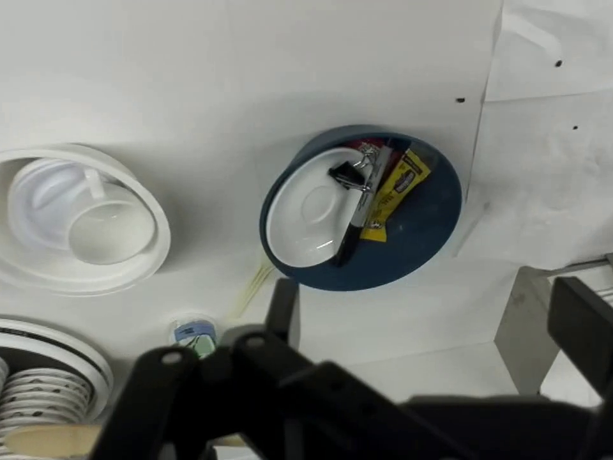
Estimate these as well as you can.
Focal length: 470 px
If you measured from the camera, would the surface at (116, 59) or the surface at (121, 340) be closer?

The surface at (116, 59)

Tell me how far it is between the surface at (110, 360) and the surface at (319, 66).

18.1 inches

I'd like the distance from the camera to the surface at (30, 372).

21.6 inches

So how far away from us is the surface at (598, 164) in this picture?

18.6 inches

